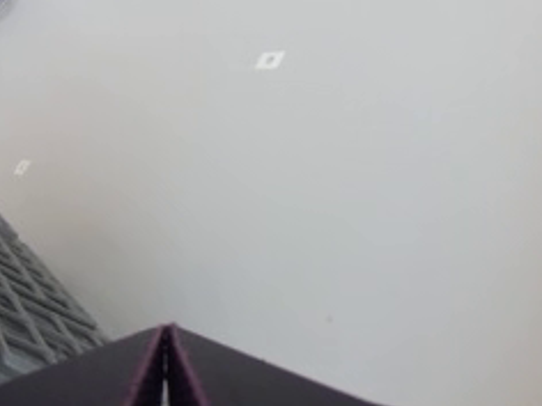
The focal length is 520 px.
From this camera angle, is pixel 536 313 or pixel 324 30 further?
pixel 324 30

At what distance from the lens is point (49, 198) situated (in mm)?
360

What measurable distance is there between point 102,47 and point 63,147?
0.129 meters

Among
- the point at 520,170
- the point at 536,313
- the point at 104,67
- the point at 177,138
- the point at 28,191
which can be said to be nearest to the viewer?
the point at 536,313

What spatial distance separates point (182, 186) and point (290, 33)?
0.125m

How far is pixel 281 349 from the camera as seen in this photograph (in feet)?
0.689

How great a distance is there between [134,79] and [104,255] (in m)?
0.166

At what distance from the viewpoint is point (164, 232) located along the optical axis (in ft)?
0.921

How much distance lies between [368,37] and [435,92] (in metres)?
0.066

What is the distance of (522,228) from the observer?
189 mm

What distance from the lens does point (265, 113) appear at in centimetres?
29.7

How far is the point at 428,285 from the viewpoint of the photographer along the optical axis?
0.196 meters

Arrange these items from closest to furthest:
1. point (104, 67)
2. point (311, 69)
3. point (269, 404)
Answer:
1. point (269, 404)
2. point (311, 69)
3. point (104, 67)

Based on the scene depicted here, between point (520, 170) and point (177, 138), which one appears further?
point (177, 138)

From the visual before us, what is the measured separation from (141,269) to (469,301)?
170 mm

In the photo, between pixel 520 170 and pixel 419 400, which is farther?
pixel 520 170

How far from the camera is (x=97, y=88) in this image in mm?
418

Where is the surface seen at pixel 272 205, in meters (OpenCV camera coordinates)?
(0.001, 0.001, 0.257)

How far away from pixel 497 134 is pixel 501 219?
0.043 meters

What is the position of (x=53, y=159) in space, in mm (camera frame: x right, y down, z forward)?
(-171, -35, 387)

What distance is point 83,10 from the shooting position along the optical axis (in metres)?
0.553

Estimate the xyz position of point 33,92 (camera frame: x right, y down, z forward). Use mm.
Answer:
(-241, -115, 488)

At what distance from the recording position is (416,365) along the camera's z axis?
18.0cm
